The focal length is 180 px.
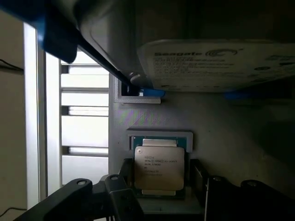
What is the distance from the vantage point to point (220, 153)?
15.9cm

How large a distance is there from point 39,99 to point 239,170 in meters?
0.196

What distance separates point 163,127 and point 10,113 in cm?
36.3

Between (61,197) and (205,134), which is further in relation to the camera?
(205,134)

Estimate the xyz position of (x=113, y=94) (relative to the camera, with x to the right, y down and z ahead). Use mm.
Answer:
(-30, -16, 162)

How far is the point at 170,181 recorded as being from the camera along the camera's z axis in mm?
148

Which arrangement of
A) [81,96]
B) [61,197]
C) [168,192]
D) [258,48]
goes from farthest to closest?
[81,96], [168,192], [61,197], [258,48]

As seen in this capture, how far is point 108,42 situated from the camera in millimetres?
43

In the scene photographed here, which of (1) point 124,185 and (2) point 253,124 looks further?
(2) point 253,124

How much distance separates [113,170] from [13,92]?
12.90 inches

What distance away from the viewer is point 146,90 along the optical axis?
140mm

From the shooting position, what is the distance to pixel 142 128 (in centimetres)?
16.1

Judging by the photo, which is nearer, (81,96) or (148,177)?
(148,177)

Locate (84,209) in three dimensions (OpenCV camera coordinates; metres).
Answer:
(-0.032, 0.050, 0.092)

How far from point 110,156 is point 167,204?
0.067m

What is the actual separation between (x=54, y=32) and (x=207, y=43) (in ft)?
0.105

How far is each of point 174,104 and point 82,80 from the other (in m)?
0.088

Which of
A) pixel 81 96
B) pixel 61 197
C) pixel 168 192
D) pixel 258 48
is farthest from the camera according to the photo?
pixel 81 96

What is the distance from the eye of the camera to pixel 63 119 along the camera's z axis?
0.174 metres

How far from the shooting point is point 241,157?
0.158 meters

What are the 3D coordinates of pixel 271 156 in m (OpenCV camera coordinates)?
(0.108, 0.039, 0.156)

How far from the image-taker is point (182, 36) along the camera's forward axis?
0.037m

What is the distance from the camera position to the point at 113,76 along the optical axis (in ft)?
0.529
